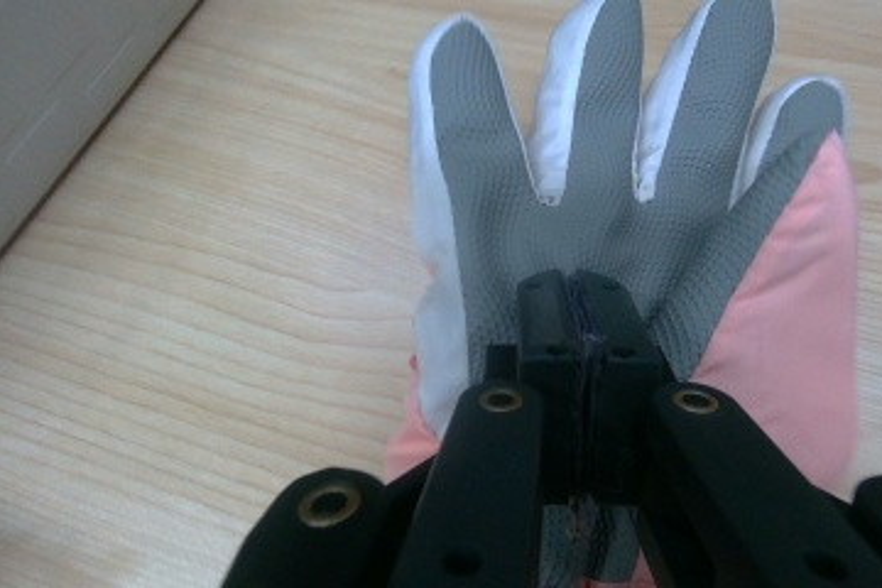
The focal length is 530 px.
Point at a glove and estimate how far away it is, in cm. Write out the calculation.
Pixel: (684, 202)
Edge pixels: (416, 233), (857, 245)
Size in pixels = √((857 − 416)² + (245 − 233)²) = 441 px
True size ≈ 12.7 cm
Depth = focal length × true size / size in pixels = 530 × 12.7 / 441 = 15.3 cm
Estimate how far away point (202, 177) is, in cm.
20.3
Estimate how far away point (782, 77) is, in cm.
20.5
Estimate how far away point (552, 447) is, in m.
0.081
